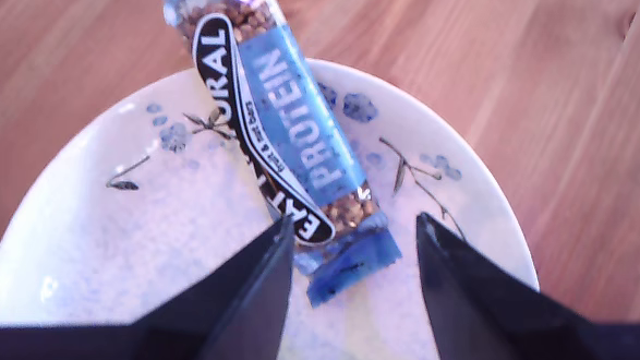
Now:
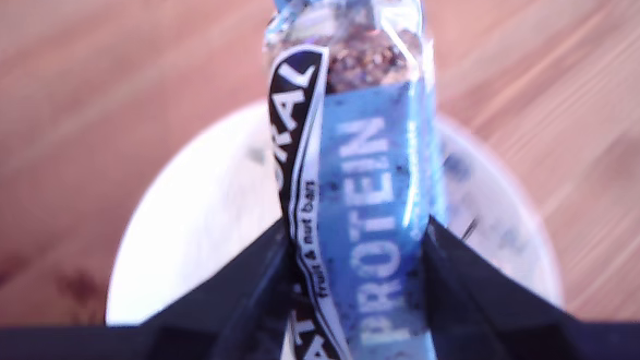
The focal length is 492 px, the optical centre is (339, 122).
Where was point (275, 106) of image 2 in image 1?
moved
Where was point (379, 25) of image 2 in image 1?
moved
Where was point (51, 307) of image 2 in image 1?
out of view
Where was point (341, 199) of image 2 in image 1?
moved
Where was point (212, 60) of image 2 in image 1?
[47, 91]
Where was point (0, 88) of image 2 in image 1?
out of view
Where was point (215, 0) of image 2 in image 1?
[30, 22]
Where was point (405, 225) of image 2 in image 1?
moved
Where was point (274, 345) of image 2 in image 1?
on the gripper
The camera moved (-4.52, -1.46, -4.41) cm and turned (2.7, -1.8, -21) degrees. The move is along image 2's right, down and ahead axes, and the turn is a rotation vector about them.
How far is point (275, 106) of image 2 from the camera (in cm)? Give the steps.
Same point in image 1: it moved, so can't triangulate
Estimated depth ≈ 10.1 cm
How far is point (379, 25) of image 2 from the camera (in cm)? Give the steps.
Same point in image 1: it moved, so can't triangulate
Estimated depth ≈ 10.3 cm
